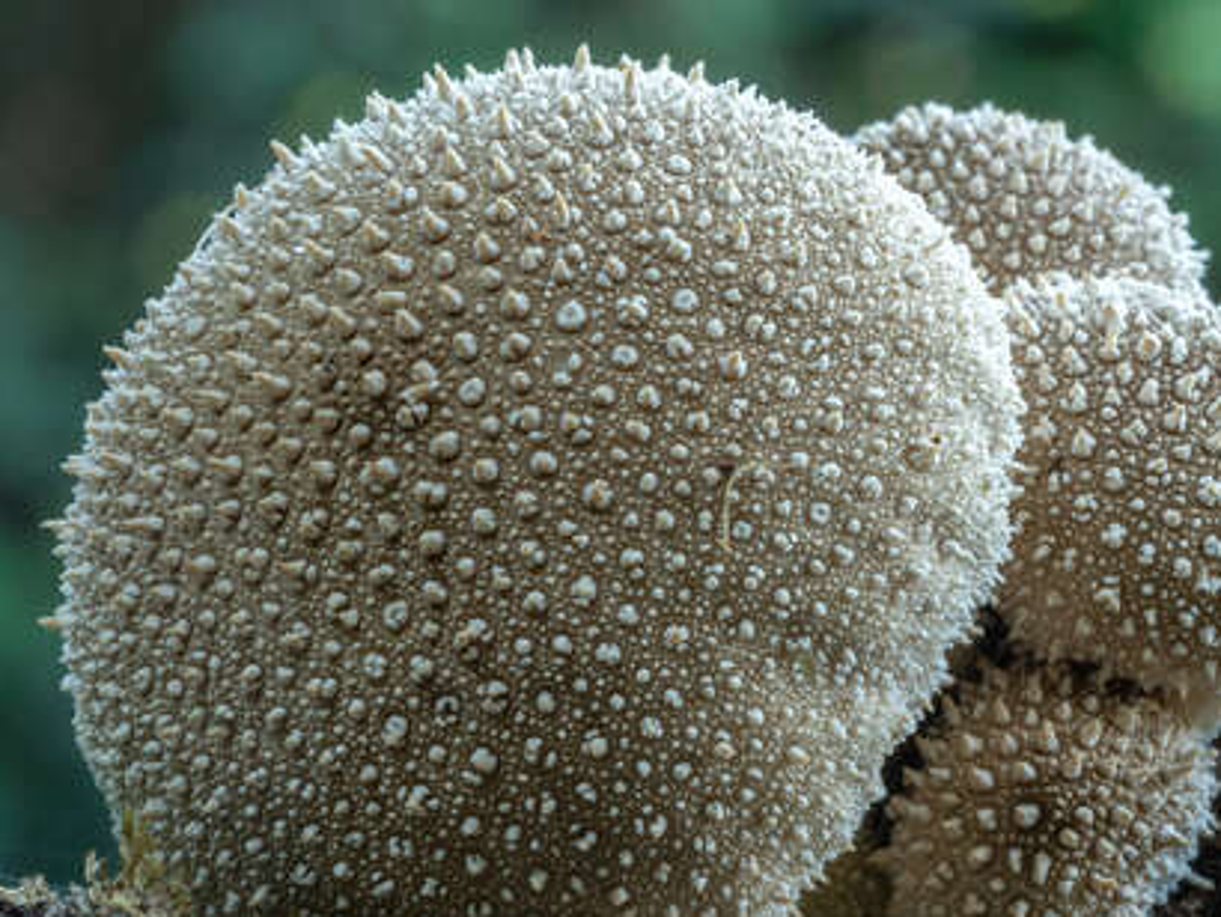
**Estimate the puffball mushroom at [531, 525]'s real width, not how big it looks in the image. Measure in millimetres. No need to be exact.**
Maybe 41 millimetres.

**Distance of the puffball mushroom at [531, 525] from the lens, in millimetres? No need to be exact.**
The camera is 80 millimetres from the puffball mushroom at [531, 525].

